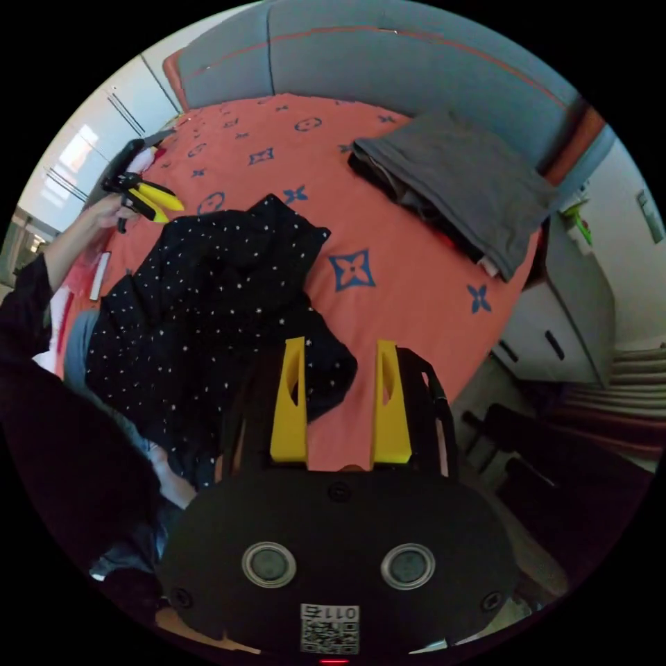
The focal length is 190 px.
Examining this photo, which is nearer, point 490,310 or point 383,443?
point 383,443

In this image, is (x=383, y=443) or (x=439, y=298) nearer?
(x=383, y=443)

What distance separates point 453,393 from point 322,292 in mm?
234

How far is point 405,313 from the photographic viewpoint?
0.812 ft

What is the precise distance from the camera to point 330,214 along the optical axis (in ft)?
0.91

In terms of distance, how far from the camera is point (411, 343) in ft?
0.80

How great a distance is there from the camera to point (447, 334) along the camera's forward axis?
0.24 m

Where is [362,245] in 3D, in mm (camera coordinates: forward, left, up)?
(264, -44, 139)

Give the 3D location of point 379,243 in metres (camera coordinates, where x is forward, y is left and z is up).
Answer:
(0.261, -0.070, 0.143)

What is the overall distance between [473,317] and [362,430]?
0.23m

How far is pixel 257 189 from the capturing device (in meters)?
0.30

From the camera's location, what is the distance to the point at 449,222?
21.9 centimetres

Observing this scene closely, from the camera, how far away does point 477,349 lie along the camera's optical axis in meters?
0.24

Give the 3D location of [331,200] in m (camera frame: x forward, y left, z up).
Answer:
(0.279, 0.001, 0.236)

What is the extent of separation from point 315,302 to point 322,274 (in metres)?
0.04

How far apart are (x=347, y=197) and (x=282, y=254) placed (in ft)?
0.51

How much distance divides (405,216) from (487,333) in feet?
0.72

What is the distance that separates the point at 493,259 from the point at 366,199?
220 mm

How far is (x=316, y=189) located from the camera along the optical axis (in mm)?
285

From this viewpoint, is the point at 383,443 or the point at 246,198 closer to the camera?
the point at 383,443

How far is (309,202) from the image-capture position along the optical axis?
284 mm
